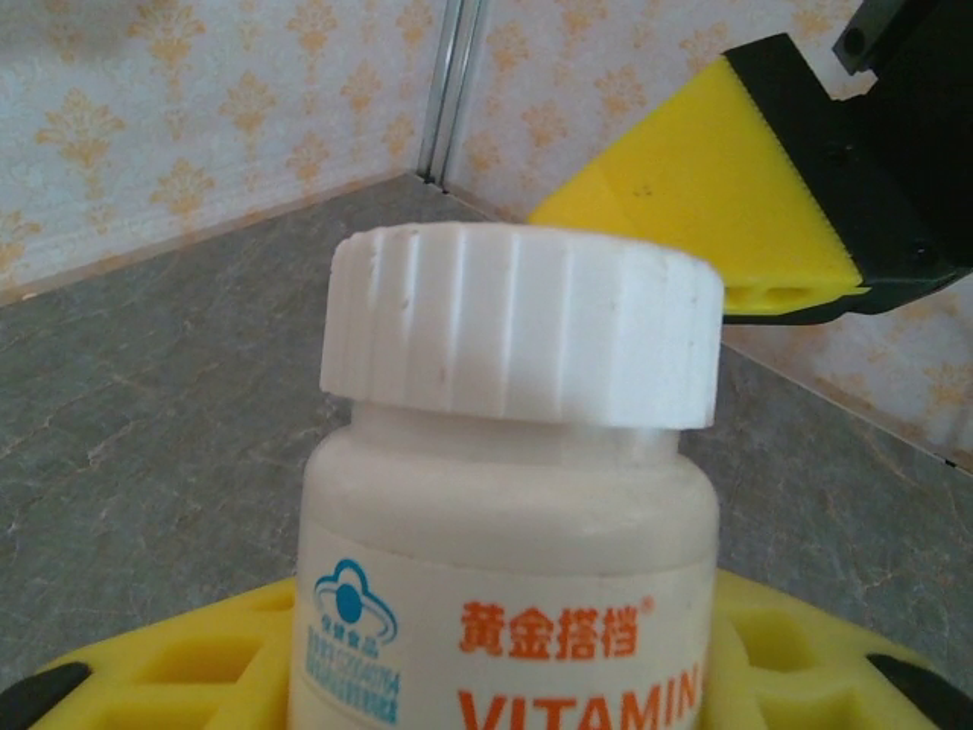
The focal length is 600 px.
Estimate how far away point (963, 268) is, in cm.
11.5
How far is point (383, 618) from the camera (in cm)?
5.3
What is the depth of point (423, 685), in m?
0.051
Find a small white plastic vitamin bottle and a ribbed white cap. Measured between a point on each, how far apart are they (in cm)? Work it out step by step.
Small white plastic vitamin bottle: pixel (508, 554), depth ≈ 5.0 cm
Ribbed white cap: pixel (494, 320), depth ≈ 5.2 cm
Difference in the image plane ≈ 2.0 cm
Depth difference = 5.2 − 5.0 = 0.2 cm
Straight-line distance = √(difference in the image plane² + depth difference²) = √(2.0² + 0.2²) = 2.0 cm
